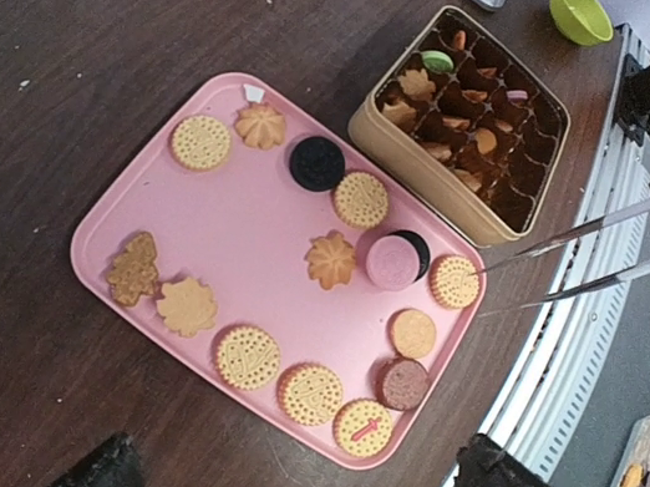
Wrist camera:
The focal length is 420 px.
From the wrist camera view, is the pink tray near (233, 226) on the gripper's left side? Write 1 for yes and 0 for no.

1

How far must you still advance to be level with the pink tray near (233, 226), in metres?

around 0.239 metres

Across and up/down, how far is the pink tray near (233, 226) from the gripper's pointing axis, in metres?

0.053 metres left, 0.034 metres down

